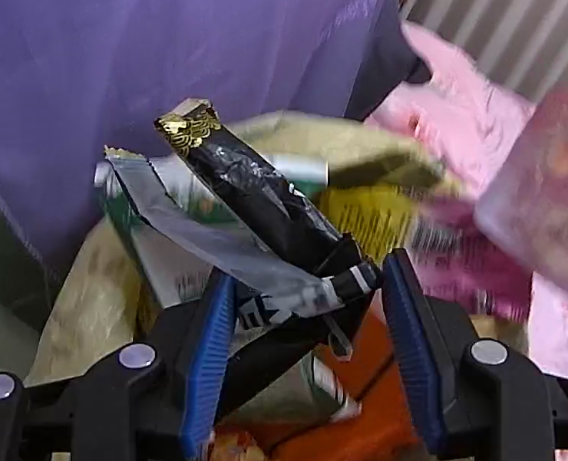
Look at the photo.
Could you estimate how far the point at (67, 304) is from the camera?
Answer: around 17.9 cm
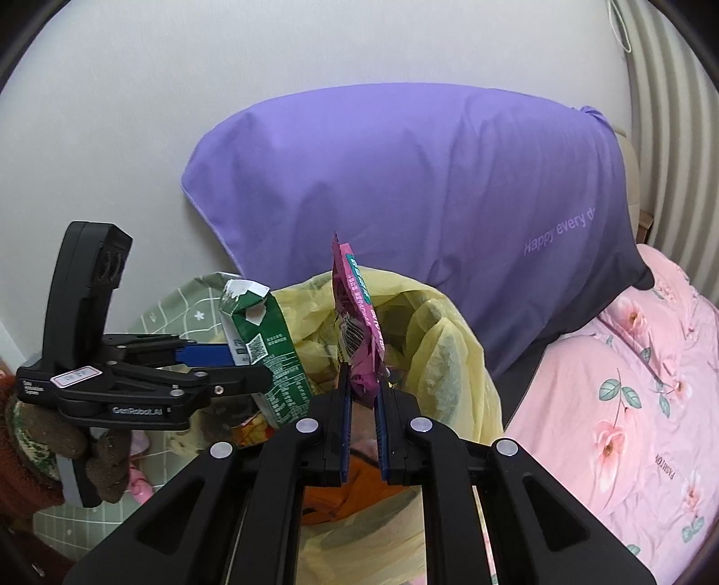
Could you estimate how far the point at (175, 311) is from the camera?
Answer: around 36.5 cm
